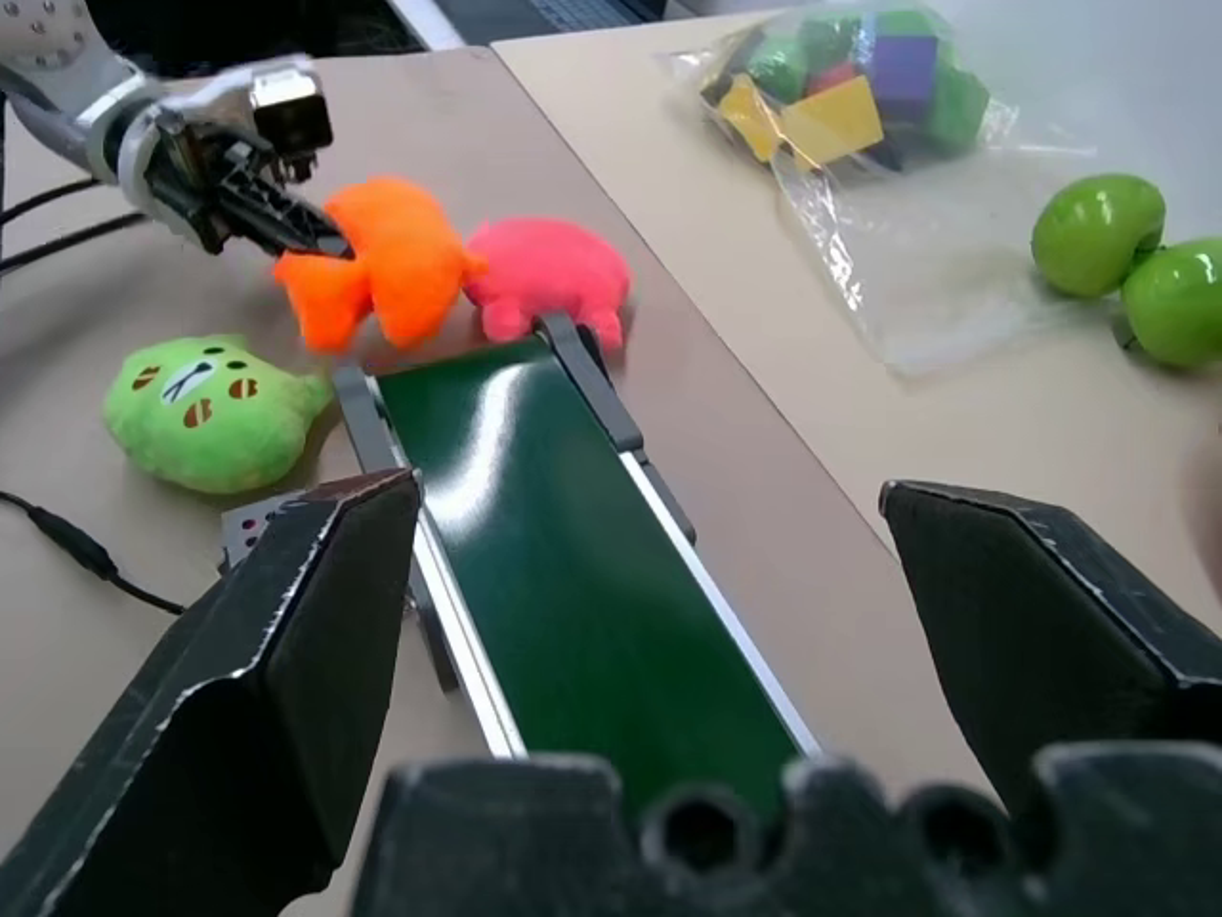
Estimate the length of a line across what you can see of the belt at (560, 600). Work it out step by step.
Actual size ≈ 11.0 cm
Edges: (450, 662), (692, 527)
Size in the image = √((692 - 450)² + (662 - 527)²) = 277 px
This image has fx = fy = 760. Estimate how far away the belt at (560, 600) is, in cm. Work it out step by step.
Distance from the camera = focal length · actual size / size in the image = 760 · 11.0 / 277 = 30.2 cm
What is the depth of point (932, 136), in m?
0.588
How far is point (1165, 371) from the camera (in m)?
0.475
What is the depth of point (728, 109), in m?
0.555
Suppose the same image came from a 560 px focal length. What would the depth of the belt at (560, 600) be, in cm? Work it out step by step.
Distance from the camera = focal length · actual size / size in the image = 560 · 11.0 / 277 = 22.2 cm
